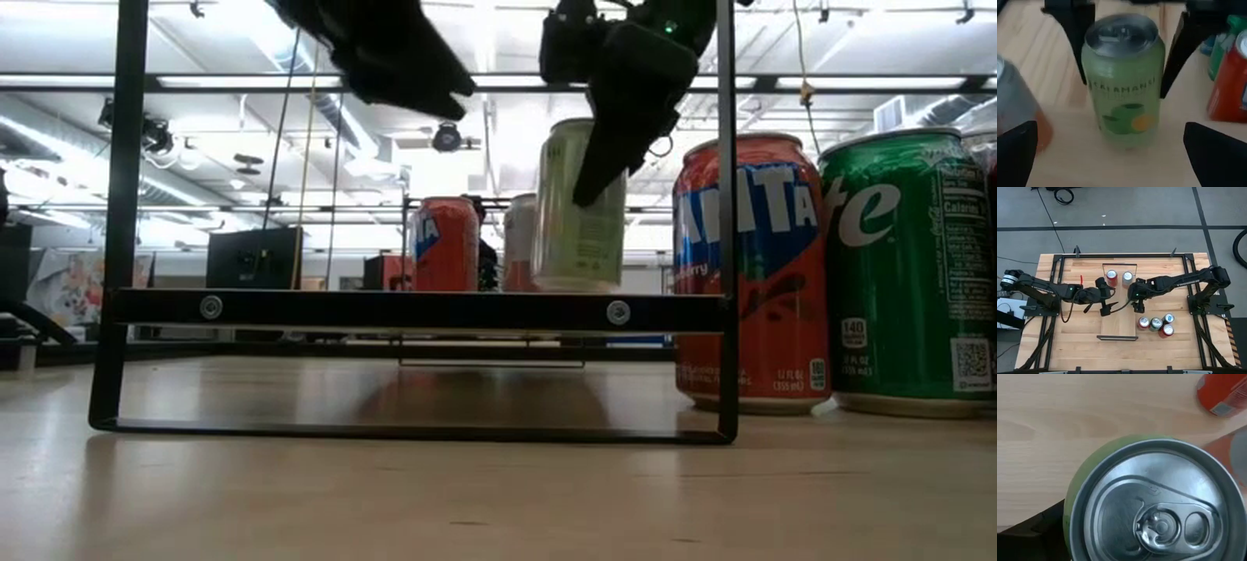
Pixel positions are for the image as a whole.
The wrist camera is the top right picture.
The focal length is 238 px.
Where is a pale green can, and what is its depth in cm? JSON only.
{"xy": [1123, 84], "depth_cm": 17.0}
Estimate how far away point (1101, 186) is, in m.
0.25
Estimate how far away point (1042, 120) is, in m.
0.27
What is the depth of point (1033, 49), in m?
0.47
